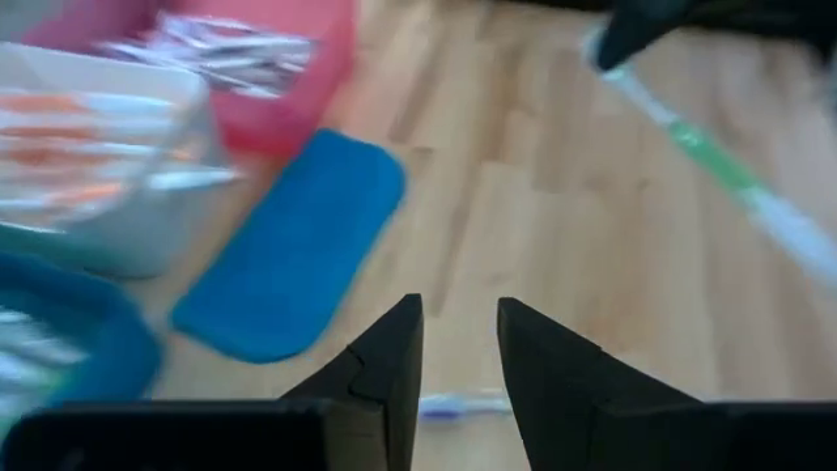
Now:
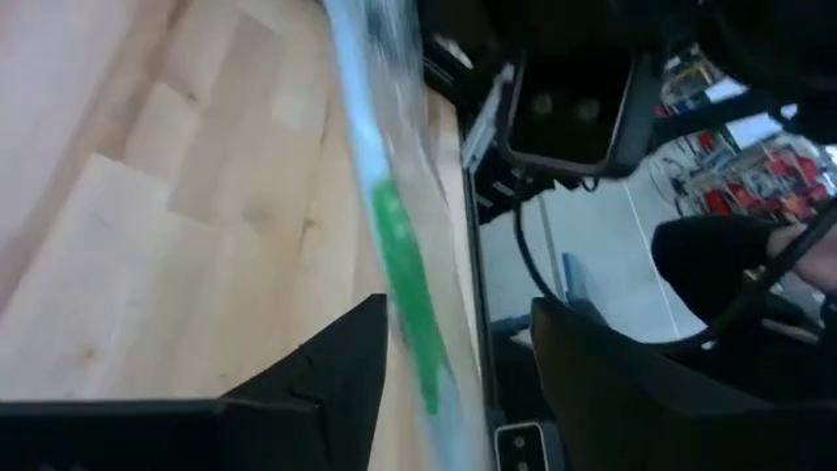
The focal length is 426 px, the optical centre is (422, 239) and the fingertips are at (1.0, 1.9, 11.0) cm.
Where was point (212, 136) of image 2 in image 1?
[553, 135]
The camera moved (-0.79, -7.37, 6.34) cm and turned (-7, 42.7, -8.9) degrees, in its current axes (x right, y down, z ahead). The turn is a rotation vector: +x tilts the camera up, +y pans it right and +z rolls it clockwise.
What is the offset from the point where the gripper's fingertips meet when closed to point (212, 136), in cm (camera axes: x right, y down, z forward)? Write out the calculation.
Match in image 1: (553, 135)
Lens distortion: small
With the camera's turn undone = (553, 135) rotated by (7, -42.7, 8.9) degrees = (239, 66)
Shift in y = 66 - 136 = -70 px
Pixels from centre = 66 - 239 = -173 px
Depth = (focal length × move down - pixels from centre × move ahead) / shift = (426 × (-7.37) - (-173) × 6.34) / (-70) = (-3139.62 - (-1096.82)) / (-70) = -2042.8 / (-70) = 29.2 cm
Right of the camera ≈ -14.5 cm
Down from the camera ≈ -7.1 cm
Offset = (right, down, depth) - fingertips = (-14.5, -7.1, 29.2) - (1.0, 1.9, 11.0) = (-15.5, -9.0, 18.2) cm
Is that point where the fingertips would close? no
